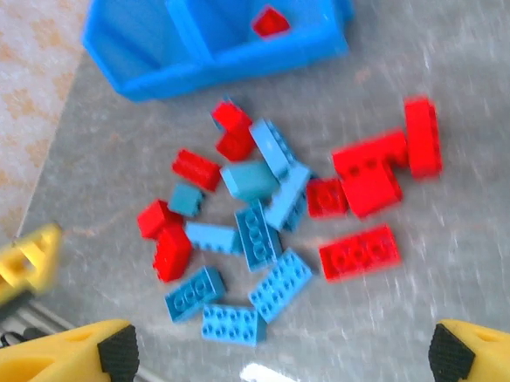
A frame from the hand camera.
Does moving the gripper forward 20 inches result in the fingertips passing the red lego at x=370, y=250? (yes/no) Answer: yes
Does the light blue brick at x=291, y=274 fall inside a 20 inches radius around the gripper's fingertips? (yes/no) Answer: yes
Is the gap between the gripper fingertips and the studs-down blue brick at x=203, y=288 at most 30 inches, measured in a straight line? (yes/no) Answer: yes
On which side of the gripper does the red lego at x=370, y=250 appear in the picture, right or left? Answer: right
